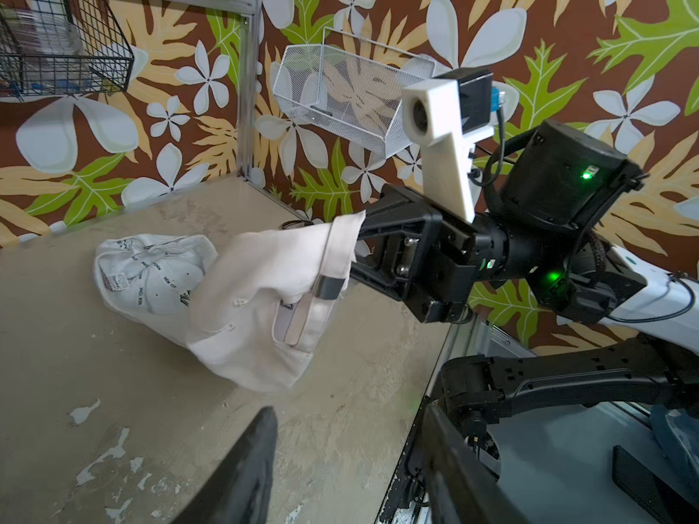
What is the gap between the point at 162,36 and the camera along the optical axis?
22.40 inches

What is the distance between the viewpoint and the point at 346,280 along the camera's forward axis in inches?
7.34

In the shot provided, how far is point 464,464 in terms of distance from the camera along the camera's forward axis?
0.069 meters

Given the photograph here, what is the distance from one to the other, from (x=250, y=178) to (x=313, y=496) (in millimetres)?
821

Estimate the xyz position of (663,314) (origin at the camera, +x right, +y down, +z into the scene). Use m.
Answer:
(0.282, 0.044, 0.260)

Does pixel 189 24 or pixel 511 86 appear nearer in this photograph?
pixel 511 86

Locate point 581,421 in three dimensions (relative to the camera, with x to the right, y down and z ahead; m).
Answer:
(0.463, 0.298, 0.585)

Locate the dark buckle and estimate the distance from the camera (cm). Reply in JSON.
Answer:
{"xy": [327, 287], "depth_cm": 18.2}

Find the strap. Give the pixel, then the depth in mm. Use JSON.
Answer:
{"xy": [298, 324], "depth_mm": 192}

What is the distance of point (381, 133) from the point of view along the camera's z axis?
0.651 m

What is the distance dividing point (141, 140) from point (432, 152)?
0.693 m

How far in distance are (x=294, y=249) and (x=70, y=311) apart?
1.642 ft

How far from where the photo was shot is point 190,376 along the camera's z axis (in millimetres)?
448

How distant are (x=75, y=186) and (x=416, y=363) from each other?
74.2 centimetres

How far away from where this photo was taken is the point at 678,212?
17.63 inches

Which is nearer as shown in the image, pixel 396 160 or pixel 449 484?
pixel 449 484

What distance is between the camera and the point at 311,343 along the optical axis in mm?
195

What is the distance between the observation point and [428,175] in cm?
21.8

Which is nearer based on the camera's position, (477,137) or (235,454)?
(235,454)
